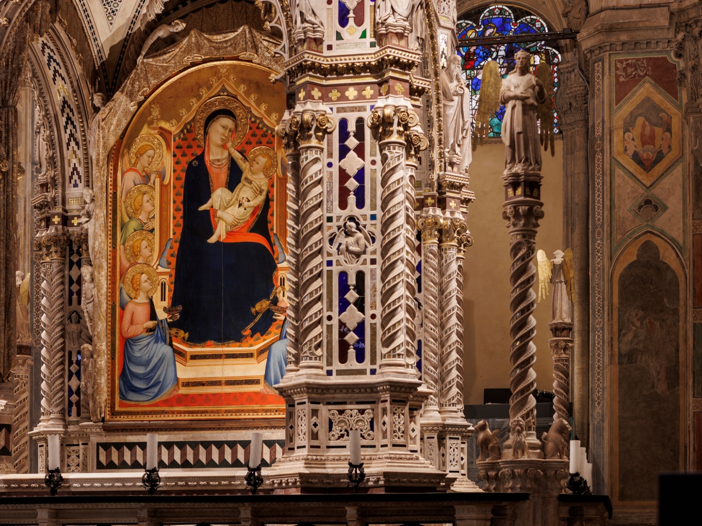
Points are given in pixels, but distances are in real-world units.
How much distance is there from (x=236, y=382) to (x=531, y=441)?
5.07m

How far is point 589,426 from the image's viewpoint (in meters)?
26.5

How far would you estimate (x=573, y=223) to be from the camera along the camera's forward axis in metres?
28.9

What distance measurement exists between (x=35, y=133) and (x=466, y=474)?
395 inches

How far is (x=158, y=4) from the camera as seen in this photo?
16662mm

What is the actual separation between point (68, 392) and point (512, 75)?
7.99 metres

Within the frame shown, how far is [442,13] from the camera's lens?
17203mm

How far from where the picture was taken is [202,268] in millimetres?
16153

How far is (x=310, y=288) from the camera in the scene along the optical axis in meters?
10.6

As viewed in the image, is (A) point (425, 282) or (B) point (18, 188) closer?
(A) point (425, 282)

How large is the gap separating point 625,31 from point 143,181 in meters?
13.8

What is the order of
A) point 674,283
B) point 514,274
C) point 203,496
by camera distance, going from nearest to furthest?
1. point 203,496
2. point 514,274
3. point 674,283

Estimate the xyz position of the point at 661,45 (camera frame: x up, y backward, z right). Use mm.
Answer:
(4684, -26115, 6686)

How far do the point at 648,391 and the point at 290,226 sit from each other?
15832 mm

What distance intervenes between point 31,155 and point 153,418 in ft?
44.5

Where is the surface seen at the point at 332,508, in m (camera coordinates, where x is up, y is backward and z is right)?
(-1.83, -9.05, -0.14)

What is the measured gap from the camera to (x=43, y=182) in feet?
57.4

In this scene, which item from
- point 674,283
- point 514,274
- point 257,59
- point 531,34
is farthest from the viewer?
point 531,34

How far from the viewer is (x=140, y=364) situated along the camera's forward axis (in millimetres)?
16242

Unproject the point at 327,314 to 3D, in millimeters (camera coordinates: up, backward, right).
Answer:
(-444, -10512, -205)

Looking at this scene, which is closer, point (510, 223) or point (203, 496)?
point (203, 496)

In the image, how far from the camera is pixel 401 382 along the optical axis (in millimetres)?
10144

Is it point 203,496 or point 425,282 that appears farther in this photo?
point 425,282
